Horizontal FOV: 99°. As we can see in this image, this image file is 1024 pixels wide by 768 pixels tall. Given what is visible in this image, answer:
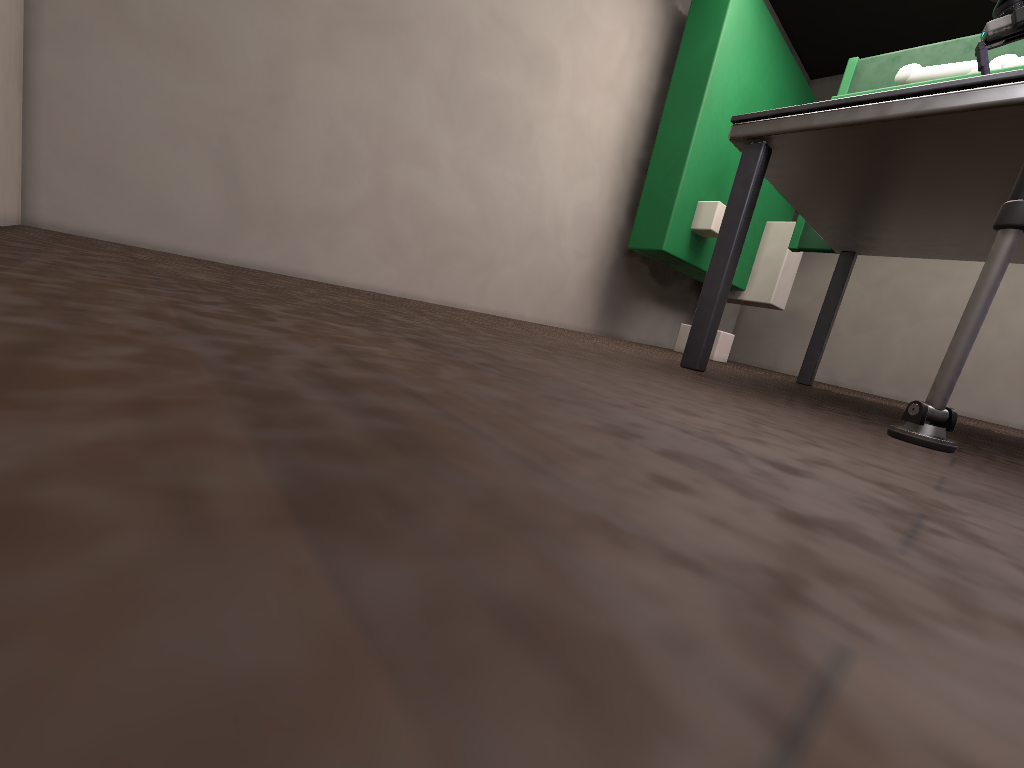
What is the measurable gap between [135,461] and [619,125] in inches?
127.02

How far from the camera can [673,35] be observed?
2.88 m

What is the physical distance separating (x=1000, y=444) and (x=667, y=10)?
3007 millimetres

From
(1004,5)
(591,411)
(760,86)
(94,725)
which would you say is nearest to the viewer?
(94,725)

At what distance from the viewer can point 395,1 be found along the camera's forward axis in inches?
69.88

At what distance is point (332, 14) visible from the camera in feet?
5.42

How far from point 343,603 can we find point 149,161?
1924 millimetres

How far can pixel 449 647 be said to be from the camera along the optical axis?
0.11m

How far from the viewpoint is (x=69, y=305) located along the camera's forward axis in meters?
0.40

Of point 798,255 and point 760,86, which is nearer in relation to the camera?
point 760,86

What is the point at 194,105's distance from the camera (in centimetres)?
147.3

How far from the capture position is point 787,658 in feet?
0.45

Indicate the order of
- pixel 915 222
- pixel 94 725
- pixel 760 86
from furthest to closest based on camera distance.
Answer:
1. pixel 760 86
2. pixel 915 222
3. pixel 94 725

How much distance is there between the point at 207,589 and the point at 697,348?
5.128 feet

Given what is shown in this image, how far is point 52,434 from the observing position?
0.17m

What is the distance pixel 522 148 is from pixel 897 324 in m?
3.65

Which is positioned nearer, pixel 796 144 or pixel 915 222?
pixel 796 144

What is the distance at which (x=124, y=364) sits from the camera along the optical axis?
27.2 centimetres

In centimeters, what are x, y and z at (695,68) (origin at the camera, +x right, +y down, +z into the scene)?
(109.2, -187.8, 259.4)

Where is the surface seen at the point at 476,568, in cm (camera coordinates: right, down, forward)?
(-1.2, 6.2, 14.7)

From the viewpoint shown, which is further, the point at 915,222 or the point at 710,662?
the point at 915,222

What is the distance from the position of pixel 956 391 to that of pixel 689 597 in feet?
15.87

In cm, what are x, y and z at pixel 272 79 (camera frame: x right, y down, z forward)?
(-87.3, -110.9, 158.8)
